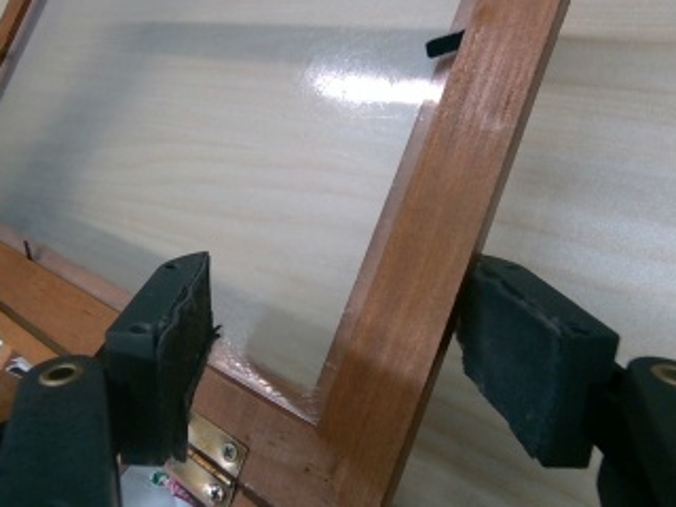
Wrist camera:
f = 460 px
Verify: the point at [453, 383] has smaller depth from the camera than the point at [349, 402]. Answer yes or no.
No.

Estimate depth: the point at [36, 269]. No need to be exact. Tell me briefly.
Estimated at 153 millimeters.

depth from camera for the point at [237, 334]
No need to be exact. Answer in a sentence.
It's 169 millimeters away.

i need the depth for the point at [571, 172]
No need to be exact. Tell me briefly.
Maybe 151 millimeters.

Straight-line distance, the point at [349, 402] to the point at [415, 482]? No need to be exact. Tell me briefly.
Best guess: 69 millimeters.

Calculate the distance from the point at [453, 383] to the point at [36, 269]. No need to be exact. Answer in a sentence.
My estimate is 146 millimeters.

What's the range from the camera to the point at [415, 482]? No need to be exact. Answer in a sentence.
Its depth is about 135 millimeters.

